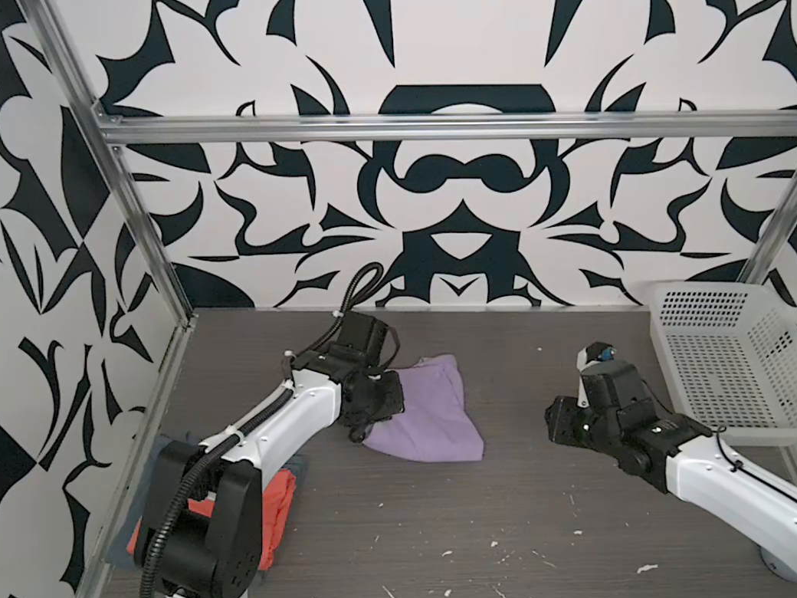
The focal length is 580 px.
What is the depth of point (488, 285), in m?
1.245
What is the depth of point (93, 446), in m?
0.963
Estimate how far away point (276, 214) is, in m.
1.104
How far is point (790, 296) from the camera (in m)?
1.096
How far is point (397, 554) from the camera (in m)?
0.906
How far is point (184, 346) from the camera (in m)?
1.224
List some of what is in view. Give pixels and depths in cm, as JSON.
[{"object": "white plastic basket", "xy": [738, 366], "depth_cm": 113.9}]
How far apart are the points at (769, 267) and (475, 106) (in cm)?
67.8
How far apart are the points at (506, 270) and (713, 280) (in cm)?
43.7
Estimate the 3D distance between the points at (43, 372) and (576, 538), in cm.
84.1
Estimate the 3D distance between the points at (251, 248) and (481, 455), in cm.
61.5
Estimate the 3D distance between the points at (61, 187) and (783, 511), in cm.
103.6
